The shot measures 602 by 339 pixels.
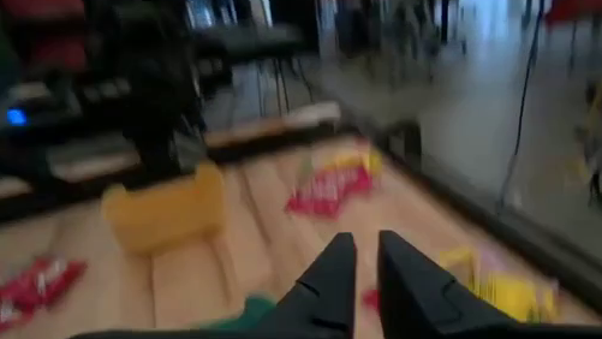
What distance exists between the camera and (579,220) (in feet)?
5.595

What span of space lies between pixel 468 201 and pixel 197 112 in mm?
373

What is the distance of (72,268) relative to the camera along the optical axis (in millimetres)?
483

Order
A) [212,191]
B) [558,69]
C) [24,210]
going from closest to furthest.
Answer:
[212,191] < [24,210] < [558,69]

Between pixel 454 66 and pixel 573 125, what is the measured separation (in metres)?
1.738

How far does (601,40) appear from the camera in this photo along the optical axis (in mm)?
3918

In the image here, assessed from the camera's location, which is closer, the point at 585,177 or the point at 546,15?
the point at 585,177

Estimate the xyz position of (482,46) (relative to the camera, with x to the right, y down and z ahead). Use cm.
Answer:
(218.3, -148.1, 463.5)

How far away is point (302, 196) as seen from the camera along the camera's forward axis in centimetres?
58.4

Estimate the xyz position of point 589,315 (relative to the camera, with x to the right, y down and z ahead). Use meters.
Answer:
(0.266, 0.135, 0.342)

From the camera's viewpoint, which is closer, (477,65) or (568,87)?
(568,87)

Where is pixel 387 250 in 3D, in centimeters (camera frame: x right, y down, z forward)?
(2.0, 1.9, 9.0)

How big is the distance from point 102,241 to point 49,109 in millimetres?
544

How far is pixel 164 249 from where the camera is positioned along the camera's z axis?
0.514 metres

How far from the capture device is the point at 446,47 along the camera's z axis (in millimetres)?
4558

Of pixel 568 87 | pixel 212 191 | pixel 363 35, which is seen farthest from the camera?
pixel 363 35

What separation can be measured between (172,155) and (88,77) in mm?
233

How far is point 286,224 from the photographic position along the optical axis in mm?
530

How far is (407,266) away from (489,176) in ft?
7.556

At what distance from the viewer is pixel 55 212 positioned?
0.638m

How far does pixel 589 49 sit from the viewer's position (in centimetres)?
369.0

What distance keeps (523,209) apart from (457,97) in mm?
1666

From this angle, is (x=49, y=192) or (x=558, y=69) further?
(x=558, y=69)
